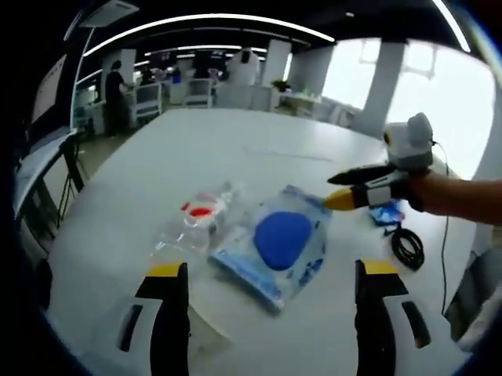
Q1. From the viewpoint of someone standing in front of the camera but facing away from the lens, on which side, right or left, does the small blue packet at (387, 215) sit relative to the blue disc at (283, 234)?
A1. Right

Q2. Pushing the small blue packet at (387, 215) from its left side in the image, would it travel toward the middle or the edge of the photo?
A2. The edge

